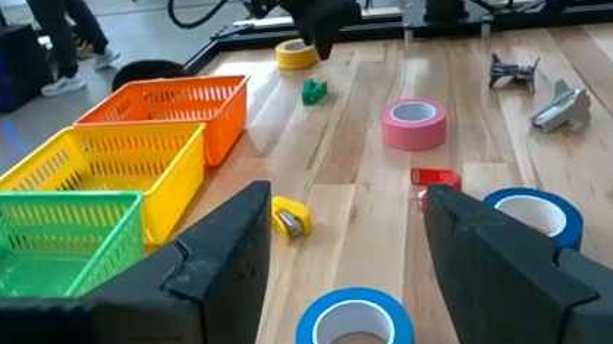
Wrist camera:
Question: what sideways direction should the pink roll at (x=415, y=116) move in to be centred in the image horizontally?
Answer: left

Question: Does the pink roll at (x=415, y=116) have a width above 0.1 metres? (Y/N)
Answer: N

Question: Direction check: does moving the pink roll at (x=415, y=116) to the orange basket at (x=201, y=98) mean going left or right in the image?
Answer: left

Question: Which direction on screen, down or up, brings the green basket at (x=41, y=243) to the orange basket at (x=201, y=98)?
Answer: up

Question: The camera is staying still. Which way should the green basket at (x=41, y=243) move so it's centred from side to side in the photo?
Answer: right

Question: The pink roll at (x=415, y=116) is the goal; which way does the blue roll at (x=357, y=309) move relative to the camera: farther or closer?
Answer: farther

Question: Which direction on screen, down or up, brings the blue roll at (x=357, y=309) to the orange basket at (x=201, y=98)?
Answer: up

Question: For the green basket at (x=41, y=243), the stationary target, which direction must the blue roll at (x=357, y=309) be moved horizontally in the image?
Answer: left

